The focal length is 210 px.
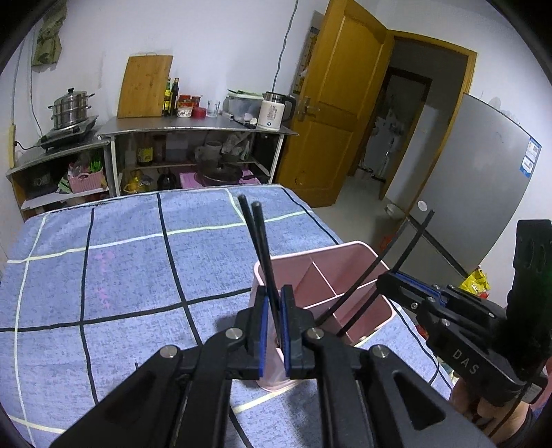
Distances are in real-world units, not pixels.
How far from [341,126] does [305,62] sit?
623 mm

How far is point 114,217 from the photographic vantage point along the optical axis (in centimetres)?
34.4

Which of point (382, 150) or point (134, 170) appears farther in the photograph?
point (382, 150)

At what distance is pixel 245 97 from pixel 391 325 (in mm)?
1362

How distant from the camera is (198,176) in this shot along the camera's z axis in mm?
1284

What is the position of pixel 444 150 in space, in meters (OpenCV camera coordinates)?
(0.818, -0.414, 0.702)

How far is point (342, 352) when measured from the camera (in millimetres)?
66

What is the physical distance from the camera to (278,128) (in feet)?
3.832

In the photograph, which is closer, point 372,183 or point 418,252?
point 418,252

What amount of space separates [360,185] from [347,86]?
6.369 ft

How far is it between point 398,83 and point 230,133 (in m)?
2.811

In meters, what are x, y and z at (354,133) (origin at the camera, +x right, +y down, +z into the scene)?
(0.709, -0.900, 1.607)

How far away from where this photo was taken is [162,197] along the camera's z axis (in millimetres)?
418

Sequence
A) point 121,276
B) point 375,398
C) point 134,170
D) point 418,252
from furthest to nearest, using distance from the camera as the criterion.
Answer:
point 134,170 → point 418,252 → point 121,276 → point 375,398

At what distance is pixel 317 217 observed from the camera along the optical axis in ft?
1.671

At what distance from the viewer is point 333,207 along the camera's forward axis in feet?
7.011

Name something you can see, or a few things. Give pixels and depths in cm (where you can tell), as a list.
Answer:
- yellow door (337, 113): 137.6 cm
- blue checked cloth (120, 261): 28.0 cm
- pink bin (344, 254): 23.7 cm
- fridge (483, 179)

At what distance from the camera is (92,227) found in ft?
1.009
